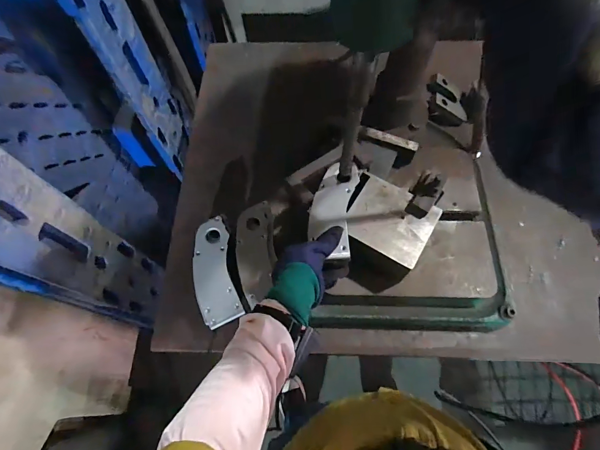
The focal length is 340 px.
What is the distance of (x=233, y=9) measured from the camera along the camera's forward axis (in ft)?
4.142

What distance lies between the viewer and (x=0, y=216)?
470 mm

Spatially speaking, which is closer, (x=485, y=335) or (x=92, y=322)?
(x=485, y=335)

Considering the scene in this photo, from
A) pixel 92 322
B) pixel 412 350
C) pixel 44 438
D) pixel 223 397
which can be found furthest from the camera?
pixel 92 322

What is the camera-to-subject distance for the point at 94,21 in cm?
60.9

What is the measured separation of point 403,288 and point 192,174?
47.9 cm

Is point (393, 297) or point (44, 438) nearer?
point (393, 297)

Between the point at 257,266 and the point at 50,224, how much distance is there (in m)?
0.342

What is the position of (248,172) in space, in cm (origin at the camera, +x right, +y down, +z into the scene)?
(-11.3, -11.5, 74.5)

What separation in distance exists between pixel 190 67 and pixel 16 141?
0.608 m

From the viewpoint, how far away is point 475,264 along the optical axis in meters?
0.573

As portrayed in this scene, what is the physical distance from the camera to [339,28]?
1.002ft

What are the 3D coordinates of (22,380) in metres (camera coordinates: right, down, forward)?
(-0.595, 0.334, 0.722)

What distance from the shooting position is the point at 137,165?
0.984 metres

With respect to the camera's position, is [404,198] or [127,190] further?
[127,190]

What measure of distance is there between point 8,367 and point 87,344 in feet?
0.833

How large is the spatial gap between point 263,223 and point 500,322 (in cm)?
43.2

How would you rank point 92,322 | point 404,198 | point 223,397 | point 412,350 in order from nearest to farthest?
1. point 223,397
2. point 404,198
3. point 412,350
4. point 92,322

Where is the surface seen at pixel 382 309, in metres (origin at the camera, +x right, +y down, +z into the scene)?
(0.143, 0.147, 0.583)

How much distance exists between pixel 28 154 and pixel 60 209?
0.564 feet

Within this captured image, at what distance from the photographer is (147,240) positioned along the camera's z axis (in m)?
1.063

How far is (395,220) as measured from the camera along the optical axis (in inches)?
20.66

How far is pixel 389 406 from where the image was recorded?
1.250 ft
